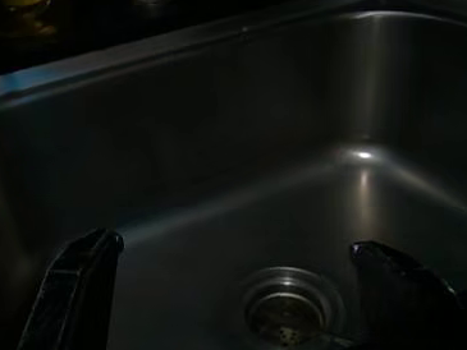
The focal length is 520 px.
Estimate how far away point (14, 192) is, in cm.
46.7
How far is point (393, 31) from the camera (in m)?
0.546
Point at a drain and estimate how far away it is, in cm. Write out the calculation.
Position in the image: (293, 307)
Opposite edges: (243, 311), (344, 311)
Size in the image = 344 - 243 = 101 px
Physical size ≈ 9.5 cm
Depth = focal length × physical size / size in the image = 520 × 9.5 / 101 = 48.9 cm
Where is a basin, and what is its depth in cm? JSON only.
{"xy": [421, 121], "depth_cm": 56.3}
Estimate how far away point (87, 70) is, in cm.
47.6
